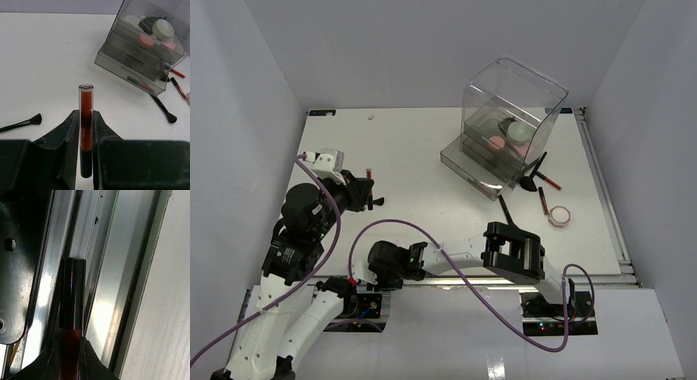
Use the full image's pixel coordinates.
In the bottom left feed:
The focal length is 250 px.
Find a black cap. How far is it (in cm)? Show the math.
Pixel: (72, 295)
Edges: (70, 329), (73, 260)
Size in pixels = √((73 − 70)² + (329 − 260)²) = 69 px
True size ≈ 3.7 cm
Distance from the camera = focal length × true size / size in pixels = 250 × 3.7 / 69 = 13.4 cm
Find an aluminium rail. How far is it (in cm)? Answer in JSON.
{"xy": [96, 258], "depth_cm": 13.4}
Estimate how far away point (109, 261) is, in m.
0.134
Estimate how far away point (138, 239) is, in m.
0.132
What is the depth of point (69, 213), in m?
0.128
